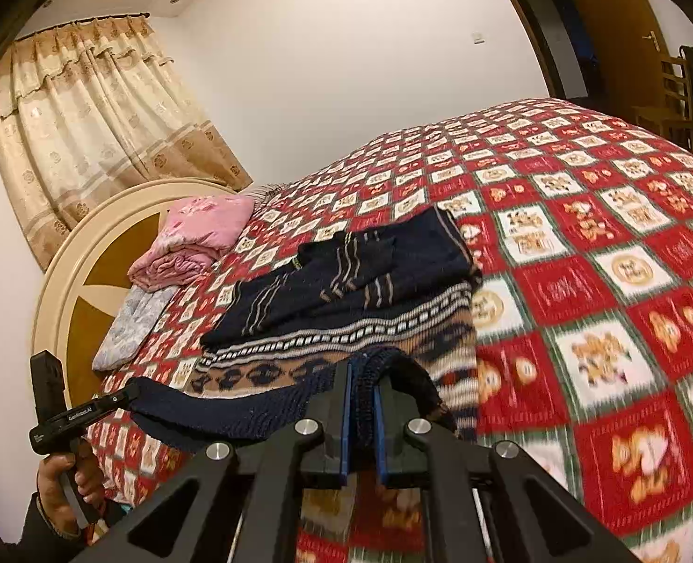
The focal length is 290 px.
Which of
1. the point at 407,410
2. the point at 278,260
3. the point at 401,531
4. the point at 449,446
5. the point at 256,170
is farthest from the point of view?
the point at 256,170

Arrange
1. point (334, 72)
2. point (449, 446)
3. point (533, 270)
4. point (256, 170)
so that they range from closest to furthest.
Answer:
point (449, 446), point (533, 270), point (334, 72), point (256, 170)

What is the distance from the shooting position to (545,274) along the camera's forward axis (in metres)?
0.27

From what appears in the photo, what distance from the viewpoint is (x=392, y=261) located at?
0.41 m

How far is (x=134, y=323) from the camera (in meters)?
0.91

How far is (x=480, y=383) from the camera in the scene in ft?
0.73

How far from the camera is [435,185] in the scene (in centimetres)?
59.3

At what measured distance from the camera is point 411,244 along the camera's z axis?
42.0 centimetres

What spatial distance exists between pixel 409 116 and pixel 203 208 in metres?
1.61

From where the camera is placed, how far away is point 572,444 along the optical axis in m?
0.13

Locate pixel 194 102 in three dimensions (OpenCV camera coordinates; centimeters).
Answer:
(-111.4, -131.7, 157.6)

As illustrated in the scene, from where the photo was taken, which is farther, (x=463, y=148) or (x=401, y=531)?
(x=463, y=148)

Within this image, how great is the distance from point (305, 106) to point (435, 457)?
7.572 ft

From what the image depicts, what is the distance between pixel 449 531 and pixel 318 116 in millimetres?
2309

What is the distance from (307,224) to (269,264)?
0.18 meters

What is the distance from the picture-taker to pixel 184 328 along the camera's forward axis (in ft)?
2.31

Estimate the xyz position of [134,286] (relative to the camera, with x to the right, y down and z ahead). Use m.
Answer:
(-0.966, 0.011, 1.049)

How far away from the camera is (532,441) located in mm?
156

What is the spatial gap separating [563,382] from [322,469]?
21.7 centimetres

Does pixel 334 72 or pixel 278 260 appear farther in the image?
pixel 334 72

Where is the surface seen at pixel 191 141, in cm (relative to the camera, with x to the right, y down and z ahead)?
(-103.0, -93.5, 154.4)

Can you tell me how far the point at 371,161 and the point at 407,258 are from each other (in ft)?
2.69

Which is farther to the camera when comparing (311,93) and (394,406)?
(311,93)
